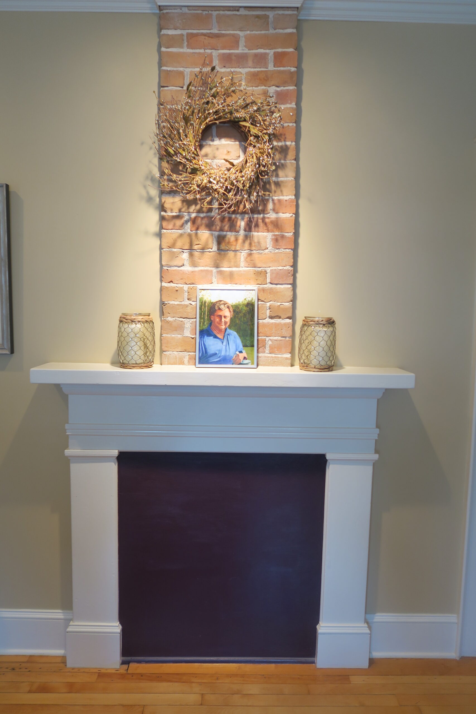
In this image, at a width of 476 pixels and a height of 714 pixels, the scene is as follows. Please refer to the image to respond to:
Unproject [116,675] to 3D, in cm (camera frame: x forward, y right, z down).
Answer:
(199, -51, 132)

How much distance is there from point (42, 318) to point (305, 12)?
161 centimetres

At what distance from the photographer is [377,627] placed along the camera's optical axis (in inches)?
84.0

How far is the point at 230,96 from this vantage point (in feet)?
6.08

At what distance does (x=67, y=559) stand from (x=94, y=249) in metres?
1.35

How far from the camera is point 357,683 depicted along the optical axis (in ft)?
6.49

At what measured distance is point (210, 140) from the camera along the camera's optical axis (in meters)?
1.90

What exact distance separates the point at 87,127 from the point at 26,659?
2.26 m

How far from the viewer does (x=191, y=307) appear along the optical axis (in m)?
1.95

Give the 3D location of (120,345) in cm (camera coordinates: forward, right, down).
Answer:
(189, -46, -4)

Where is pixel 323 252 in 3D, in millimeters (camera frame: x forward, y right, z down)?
(1996, 356, -435)

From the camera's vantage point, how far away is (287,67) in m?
1.84

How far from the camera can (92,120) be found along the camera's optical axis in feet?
6.35

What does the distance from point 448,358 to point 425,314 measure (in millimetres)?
216

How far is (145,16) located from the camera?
6.20ft

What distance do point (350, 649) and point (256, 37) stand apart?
8.25 feet

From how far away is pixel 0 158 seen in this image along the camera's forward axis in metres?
1.95

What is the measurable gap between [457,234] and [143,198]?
1310mm
